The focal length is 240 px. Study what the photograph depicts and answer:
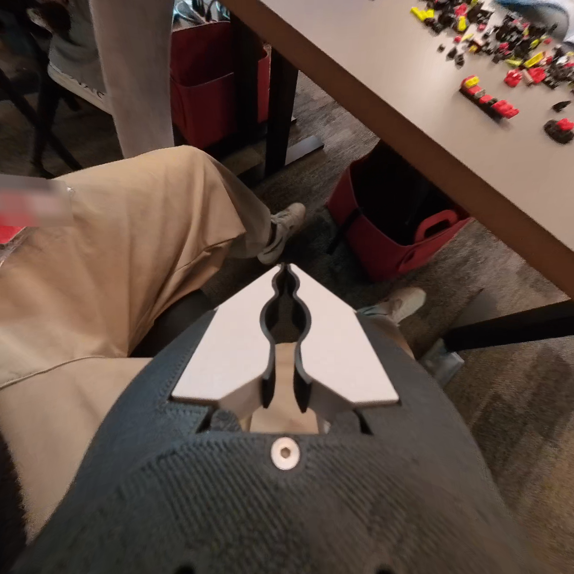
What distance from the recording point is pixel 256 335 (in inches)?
3.30

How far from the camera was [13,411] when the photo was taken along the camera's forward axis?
0.432 feet

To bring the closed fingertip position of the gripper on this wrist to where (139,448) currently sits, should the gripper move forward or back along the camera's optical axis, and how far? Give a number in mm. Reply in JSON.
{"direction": "back", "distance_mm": 99}

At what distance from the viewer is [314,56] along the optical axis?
0.901 ft

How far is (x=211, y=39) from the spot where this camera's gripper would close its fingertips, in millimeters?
1244

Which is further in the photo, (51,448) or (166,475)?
(51,448)

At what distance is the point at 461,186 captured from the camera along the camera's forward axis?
23.9 centimetres

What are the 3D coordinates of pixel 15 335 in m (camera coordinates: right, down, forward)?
(-0.180, 0.032, 0.160)

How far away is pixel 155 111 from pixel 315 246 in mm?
694

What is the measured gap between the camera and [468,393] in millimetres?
862

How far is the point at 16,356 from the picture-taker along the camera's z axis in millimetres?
149

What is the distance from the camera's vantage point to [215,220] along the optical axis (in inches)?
12.35

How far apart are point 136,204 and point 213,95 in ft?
3.11

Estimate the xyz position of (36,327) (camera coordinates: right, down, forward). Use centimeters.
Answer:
(-17.7, 2.9, 17.0)

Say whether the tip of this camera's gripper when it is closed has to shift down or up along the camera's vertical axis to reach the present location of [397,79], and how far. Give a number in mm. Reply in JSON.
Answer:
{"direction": "up", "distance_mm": 210}

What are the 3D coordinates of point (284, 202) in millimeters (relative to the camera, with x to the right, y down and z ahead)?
(-13, -371, 1063)

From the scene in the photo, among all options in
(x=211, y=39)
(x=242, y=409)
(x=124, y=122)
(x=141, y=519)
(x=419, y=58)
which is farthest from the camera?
(x=211, y=39)

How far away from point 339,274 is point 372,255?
15.7 cm

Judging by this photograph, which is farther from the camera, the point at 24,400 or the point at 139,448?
the point at 24,400

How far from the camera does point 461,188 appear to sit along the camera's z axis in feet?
0.79

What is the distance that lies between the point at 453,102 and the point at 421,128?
0.218ft

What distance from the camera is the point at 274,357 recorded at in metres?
0.08

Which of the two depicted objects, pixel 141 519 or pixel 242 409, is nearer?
pixel 141 519

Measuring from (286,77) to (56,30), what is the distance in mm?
703

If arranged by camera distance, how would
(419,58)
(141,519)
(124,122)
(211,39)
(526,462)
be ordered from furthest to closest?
(211,39) → (526,462) → (124,122) → (419,58) → (141,519)

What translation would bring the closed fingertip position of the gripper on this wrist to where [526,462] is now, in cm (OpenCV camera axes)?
(79.7, 59.9, 65.0)

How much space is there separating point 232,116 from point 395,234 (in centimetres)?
86.4
